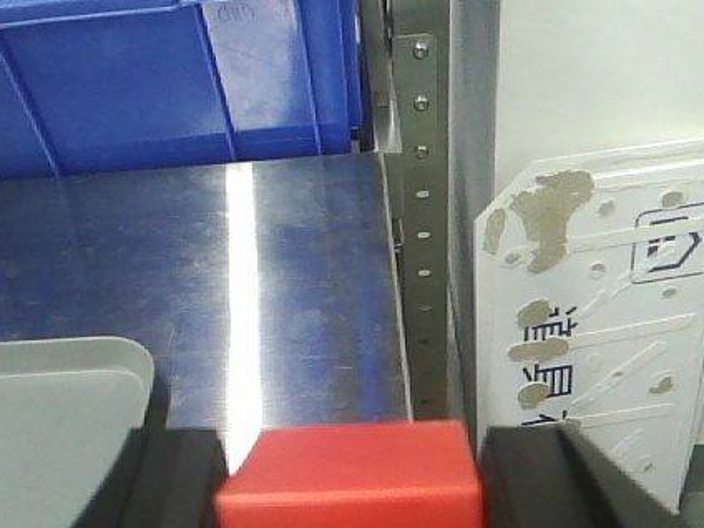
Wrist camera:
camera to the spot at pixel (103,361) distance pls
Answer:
424 millimetres
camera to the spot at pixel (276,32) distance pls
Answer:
534 millimetres
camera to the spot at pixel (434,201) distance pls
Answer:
788 millimetres
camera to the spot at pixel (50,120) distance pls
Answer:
575 millimetres
